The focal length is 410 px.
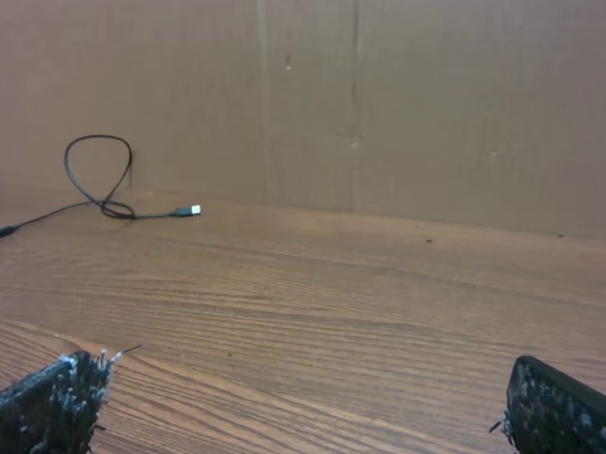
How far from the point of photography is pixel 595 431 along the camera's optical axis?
66mm

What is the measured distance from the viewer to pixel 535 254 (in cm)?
50.7

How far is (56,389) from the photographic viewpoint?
0.077m

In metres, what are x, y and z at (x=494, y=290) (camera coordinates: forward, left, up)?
(0.440, -0.209, -0.069)

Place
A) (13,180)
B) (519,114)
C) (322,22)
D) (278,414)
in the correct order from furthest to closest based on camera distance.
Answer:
(13,180)
(322,22)
(519,114)
(278,414)

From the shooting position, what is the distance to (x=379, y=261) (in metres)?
0.508

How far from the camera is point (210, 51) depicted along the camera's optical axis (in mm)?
627

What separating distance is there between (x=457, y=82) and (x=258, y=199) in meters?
0.359

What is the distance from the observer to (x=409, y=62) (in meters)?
0.533

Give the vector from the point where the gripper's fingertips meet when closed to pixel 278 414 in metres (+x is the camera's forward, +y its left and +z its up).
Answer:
(0.214, 0.020, -0.107)

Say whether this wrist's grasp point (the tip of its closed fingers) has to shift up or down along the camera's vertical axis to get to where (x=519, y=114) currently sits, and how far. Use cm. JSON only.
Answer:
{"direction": "up", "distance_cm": 17.8}

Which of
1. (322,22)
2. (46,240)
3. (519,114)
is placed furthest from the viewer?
(46,240)

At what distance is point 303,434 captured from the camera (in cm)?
29.2

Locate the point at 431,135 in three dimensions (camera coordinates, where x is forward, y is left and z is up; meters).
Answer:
(0.560, -0.177, 0.126)

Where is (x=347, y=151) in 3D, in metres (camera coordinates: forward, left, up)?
(0.613, -0.068, 0.113)

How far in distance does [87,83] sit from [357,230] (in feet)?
1.818

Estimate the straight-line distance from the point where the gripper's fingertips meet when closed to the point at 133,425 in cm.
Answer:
27.0

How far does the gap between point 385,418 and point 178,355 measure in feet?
0.618

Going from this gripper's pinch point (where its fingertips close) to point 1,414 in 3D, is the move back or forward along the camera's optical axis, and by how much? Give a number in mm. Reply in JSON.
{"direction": "back", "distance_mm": 29}

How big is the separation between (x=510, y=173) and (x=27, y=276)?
63.3cm

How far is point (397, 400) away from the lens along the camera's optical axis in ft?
1.031

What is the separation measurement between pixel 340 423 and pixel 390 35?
46.4cm

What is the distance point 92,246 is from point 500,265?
54.0 cm

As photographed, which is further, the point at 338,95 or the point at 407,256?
the point at 338,95

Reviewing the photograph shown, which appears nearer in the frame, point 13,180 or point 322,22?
point 322,22

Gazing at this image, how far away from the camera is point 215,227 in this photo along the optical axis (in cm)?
62.0

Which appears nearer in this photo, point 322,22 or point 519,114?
point 519,114
